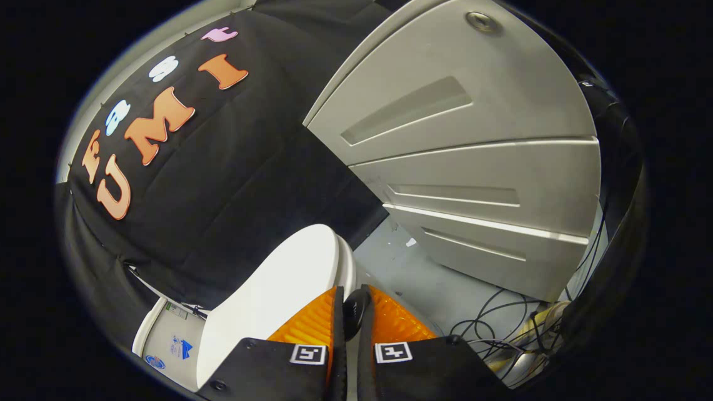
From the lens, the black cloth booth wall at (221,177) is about 84.4 centimetres away.
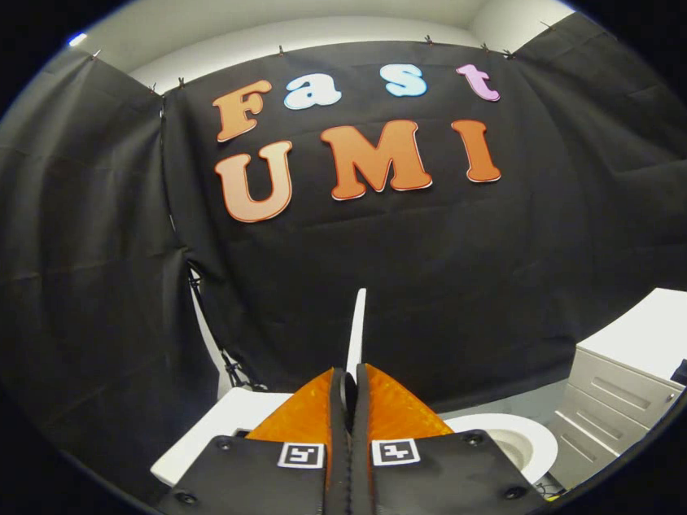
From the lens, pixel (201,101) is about 97.4 centimetres away.
